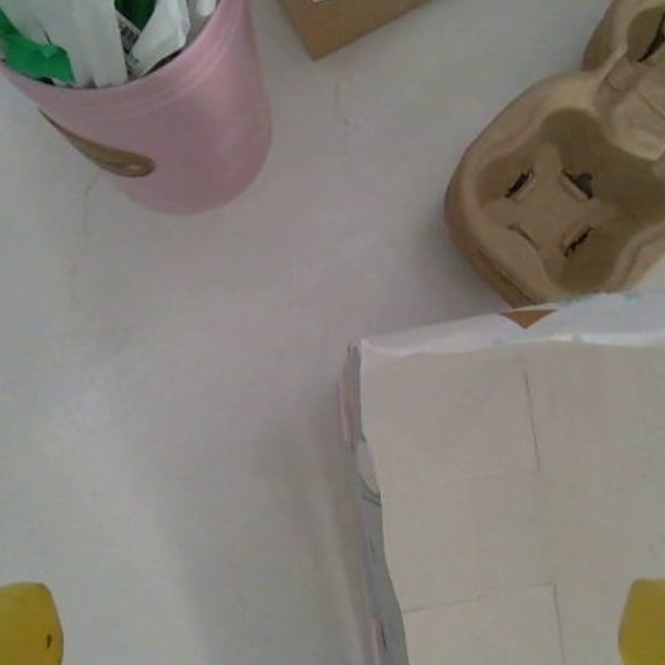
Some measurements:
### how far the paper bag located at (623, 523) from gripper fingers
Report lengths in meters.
0.337

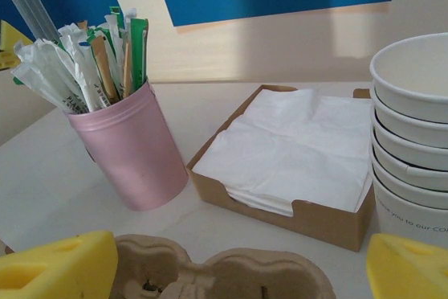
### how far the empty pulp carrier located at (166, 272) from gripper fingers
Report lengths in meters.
0.205

